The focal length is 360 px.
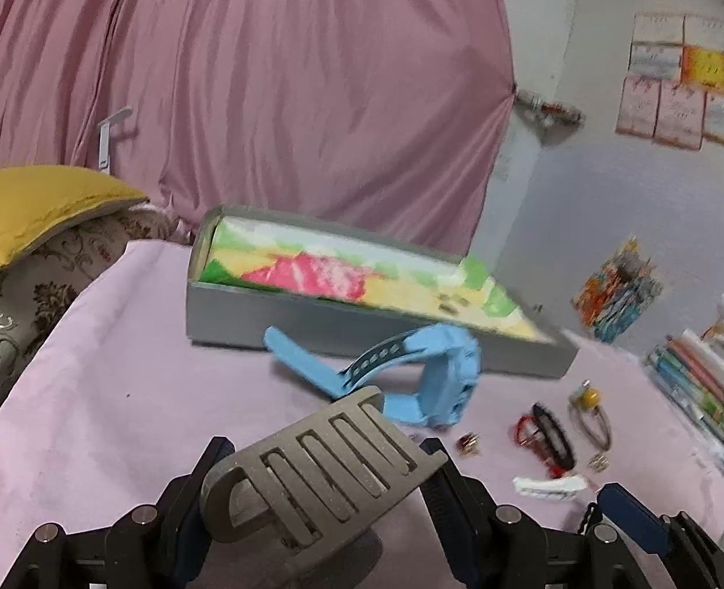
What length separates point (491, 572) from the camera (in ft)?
0.182

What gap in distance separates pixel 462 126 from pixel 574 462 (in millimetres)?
1399

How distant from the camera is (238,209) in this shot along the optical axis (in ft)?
1.281

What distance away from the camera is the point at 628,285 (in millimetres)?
949

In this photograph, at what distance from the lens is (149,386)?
0.482 feet

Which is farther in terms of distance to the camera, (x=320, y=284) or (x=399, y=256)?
(x=399, y=256)

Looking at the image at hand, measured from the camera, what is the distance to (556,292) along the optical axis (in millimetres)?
1272

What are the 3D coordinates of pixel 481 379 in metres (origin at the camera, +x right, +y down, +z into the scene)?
(0.095, 0.063, 0.264)

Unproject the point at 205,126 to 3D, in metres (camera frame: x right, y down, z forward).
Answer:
(-0.551, -0.647, 1.132)

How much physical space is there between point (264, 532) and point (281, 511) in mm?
56

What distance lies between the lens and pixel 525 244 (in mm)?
1491

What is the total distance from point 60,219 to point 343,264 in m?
0.425

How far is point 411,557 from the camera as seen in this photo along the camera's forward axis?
0.364ft

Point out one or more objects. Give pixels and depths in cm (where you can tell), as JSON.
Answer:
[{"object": "yellow cushion", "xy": [7, 211]}, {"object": "grey slotted stand", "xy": [315, 490], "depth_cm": 7.1}]

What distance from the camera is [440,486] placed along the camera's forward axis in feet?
0.279

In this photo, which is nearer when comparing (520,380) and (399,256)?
(520,380)

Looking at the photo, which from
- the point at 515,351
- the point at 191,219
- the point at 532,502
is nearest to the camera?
the point at 532,502

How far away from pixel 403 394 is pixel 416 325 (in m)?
0.044
